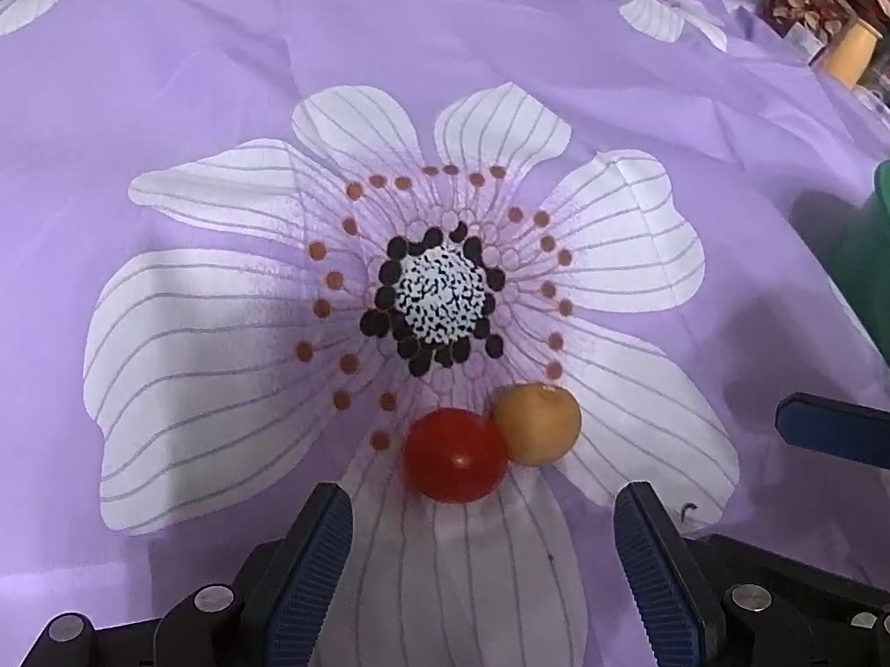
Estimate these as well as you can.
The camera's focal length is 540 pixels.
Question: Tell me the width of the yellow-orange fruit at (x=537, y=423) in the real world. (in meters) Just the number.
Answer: 0.025

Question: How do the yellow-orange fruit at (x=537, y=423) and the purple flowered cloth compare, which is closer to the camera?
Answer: yellow-orange fruit

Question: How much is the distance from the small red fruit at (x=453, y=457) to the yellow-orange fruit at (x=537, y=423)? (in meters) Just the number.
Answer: 0.027

